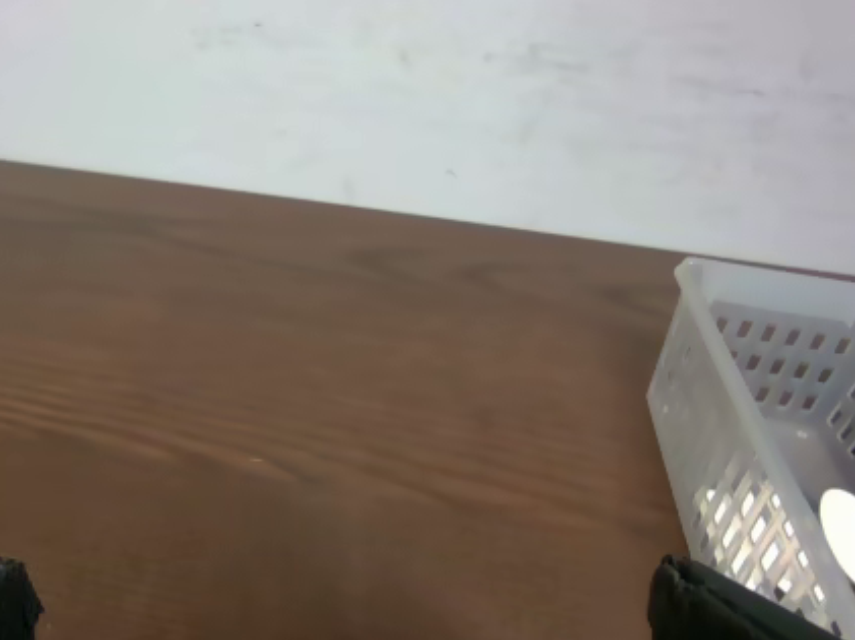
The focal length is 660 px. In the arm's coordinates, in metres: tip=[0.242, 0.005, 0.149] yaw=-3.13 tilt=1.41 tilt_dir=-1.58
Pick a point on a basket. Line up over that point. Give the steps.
Basket: pixel (815, 399)
Where the gripper would land: below the image
Error right in the image ≈ 0.300 m
Error up in the image ≈ 0.246 m
Image right, in the arm's axes = (cos(yaw), sin(yaw)) = (cos(-3.13), sin(-3.13)) = (-1.000, -0.012)
Image up, in the arm's axes = (-sin(yaw), cos(yaw)) = (0.012, -1.000)
Move = error right × image right + error up × image up = 0.300 × (-1.000, -0.012) + 0.246 × (0.012, -1.000) = (-0.297, -0.250) m
Target = tip + move = (0.242, 0.005) + (-0.297, -0.250) = (-0.055, -0.245) m
Length of the move = √((-0.297)² + (-0.250)²) = 0.388 m
Lined up before the move (within 0.02 m)? 0.388 ≥ 0.02, so no
